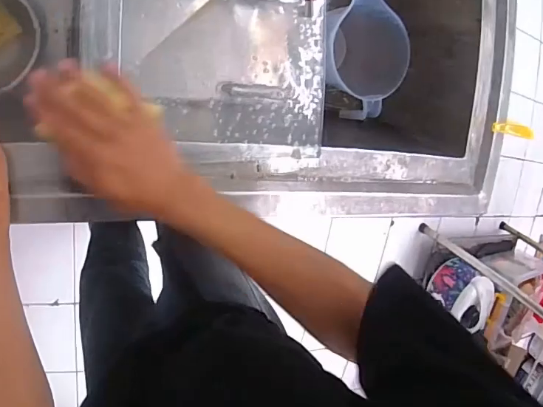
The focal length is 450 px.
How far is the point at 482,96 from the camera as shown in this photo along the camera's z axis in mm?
626

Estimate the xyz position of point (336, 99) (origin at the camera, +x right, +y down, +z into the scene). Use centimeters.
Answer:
(12.5, -18.5, 80.9)

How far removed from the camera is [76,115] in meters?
0.379

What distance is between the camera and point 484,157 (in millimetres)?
660

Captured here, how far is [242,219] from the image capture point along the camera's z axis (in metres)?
0.432

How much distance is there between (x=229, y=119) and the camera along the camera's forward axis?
47.1 centimetres

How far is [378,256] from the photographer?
184.8 cm

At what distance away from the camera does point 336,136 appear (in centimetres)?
80.9

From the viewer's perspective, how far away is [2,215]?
348 millimetres

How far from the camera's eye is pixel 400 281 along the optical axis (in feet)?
1.152
